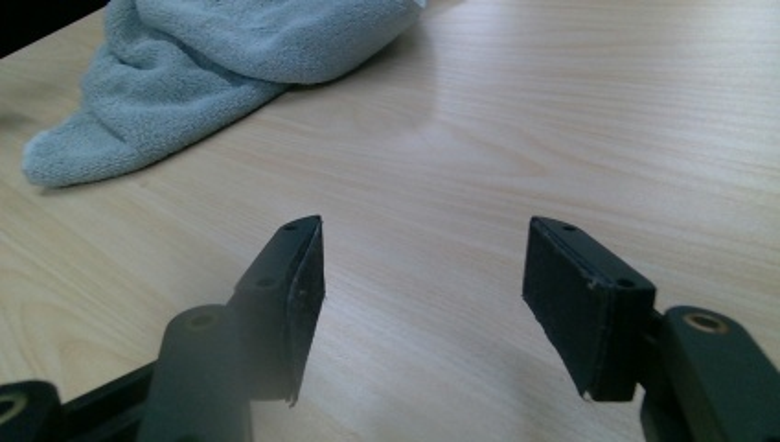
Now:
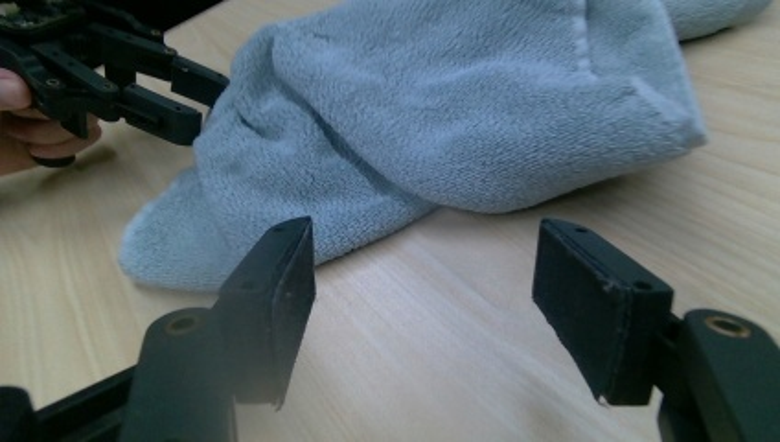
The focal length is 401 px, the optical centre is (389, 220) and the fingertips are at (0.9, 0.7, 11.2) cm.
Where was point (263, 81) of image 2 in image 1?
[133, 30]
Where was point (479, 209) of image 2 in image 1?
[307, 79]
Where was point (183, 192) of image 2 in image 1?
[74, 121]
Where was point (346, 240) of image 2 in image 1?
[218, 118]
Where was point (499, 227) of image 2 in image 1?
[325, 93]
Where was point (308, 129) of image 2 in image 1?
[174, 52]
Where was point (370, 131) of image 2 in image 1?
[220, 41]
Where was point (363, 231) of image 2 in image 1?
[228, 111]
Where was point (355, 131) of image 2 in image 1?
[210, 43]
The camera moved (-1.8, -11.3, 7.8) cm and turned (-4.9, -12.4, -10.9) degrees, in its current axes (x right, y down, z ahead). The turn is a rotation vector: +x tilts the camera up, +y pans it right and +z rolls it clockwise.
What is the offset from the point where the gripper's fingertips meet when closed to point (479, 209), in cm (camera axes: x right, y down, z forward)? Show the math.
Match in image 1: (307, 79)
Lens distortion: small
Corrected for the turn = (307, 79) rotated by (4.9, 12.4, 10.9) degrees = (425, 36)
Shift in y = 36 - 209 = -173 px
Pixels from centre = 36 - 220 = -184 px
Depth = (focal length · move down - pixels from centre · move ahead) / shift = (401 · (-11.3) - (-184) · 7.8) / (-173) = (-4531.3 - (-1435.2)) / (-173) = -3096.1 / (-173) = 17.9 cm
Right of the camera = (x - centre x) · depth / focal length = (479 - 389) · 17.9 / 401 = 4.0 cm
Down from the camera = (y - centre y) · depth / focal length = (209 - 220) · 17.9 / 401 = -0.5 cm
From the fingertips = (right, down, depth) - fingertips = (4.0, -0.5, 17.9) - (0.9, 0.7, 11.2) = (3.1, -1.2, 6.7) cm
Would closing now pinch that exact spot? no
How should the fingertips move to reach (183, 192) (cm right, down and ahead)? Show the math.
Match in image 1: (74, 121)
Lens distortion: small
Corrected for the turn = (74, 121) rotated by (4.9, 12.4, 10.9) degrees = (212, 54)
Shift in y = 54 - 192 = -138 px
Pixels from centre = 54 - 220 = -166 px
Depth = (focal length · move down - pixels from centre · move ahead) / shift = (401 · (-11.3) - (-166) · 7.8) / (-138) = (-4531.3 - (-1294.8)) / (-138) = -3236.5 / (-138) = 23.5 cm
Right of the camera = (x - centre x) · depth / focal length = (183 - 389) · 23.5 / 401 = -12.1 cm
Down from the camera = (y - centre y) · depth / focal length = (192 - 220) · 23.5 / 401 = -1.6 cm
From the fingertips = (right, down, depth) - fingertips = (-12.1, -1.6, 23.5) - (0.9, 0.7, 11.2) = (-13.0, -2.3, 12.3) cm
Would closing now pinch that exact spot? no
